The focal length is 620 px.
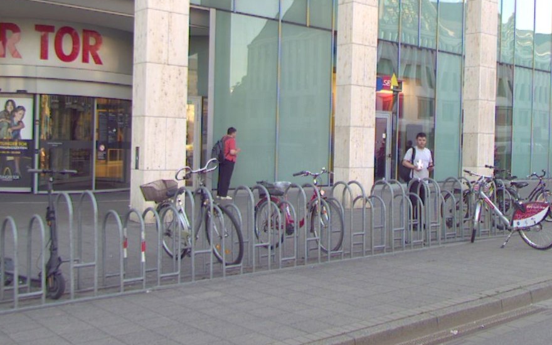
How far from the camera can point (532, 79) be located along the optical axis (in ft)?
82.1

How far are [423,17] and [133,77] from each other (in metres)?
12.4

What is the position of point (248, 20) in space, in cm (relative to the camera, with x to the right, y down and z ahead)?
(-70, -383, 1610)

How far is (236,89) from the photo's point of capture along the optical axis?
1602 cm

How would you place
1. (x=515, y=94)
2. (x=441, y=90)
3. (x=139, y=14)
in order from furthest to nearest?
(x=515, y=94)
(x=441, y=90)
(x=139, y=14)

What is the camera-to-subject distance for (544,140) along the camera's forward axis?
25874 mm

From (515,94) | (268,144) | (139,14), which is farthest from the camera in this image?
(515,94)

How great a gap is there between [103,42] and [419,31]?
1036cm

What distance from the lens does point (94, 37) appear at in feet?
51.4

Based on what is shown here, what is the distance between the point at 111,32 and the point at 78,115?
15.2ft

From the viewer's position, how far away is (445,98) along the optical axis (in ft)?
70.5

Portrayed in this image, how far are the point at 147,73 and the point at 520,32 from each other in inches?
723

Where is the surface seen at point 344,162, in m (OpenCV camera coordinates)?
(1.57, -0.22, 14.25)

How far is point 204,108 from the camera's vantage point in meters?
17.0

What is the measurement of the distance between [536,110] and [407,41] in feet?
27.2

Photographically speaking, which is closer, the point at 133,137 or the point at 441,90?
the point at 133,137

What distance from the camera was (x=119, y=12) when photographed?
14396mm

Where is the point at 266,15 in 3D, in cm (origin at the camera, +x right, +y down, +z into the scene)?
(-25, -406, 1653)

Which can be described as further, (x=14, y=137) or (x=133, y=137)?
(x=14, y=137)

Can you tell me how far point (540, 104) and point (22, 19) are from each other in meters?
20.1

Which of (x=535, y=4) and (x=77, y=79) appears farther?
(x=535, y=4)

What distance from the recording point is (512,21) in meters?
23.9

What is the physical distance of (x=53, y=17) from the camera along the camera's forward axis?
15.1 meters
